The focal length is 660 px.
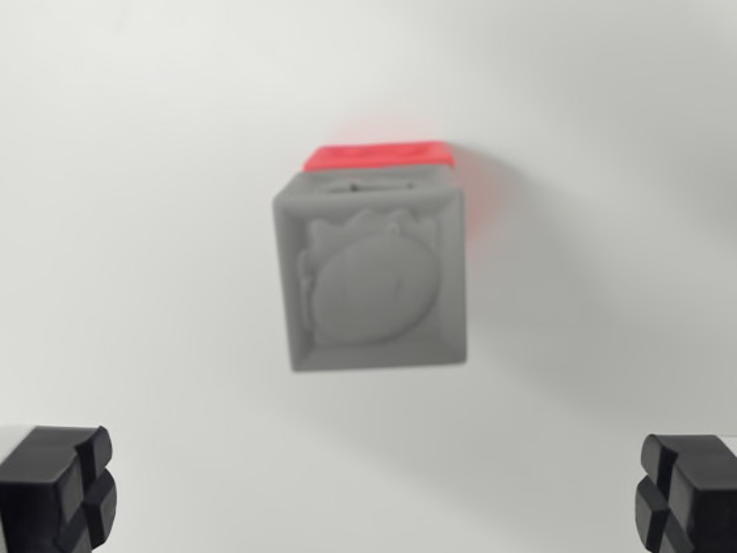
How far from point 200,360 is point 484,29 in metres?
0.197

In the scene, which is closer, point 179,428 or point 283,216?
point 283,216

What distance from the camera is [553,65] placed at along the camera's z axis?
0.276 metres

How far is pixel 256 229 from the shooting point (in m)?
0.301

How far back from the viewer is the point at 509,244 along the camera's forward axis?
299mm

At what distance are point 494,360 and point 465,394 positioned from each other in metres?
0.022

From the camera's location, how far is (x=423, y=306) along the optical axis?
19.8 cm

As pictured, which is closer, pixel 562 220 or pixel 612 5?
pixel 612 5

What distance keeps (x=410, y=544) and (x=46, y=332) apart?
20.8cm

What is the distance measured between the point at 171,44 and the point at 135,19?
0.65 inches

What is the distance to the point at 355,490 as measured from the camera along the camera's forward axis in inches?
13.32

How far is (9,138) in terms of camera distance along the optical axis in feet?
0.963

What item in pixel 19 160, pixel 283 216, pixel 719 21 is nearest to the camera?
pixel 283 216

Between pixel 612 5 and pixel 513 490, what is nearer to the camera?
pixel 612 5

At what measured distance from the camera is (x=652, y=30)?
27.1cm

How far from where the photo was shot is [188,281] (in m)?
0.310

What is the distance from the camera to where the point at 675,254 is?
0.297 m

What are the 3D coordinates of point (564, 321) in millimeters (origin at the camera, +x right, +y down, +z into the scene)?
(91, 21, 308)

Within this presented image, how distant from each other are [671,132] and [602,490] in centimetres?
17.7

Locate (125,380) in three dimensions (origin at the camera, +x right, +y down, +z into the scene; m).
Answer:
(-0.116, 0.050, 0.325)

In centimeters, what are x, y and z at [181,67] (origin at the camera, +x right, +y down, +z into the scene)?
(-7.8, -8.8, 28.3)

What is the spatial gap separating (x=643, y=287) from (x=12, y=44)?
0.292m

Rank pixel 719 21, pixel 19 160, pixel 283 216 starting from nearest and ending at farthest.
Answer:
1. pixel 283 216
2. pixel 719 21
3. pixel 19 160
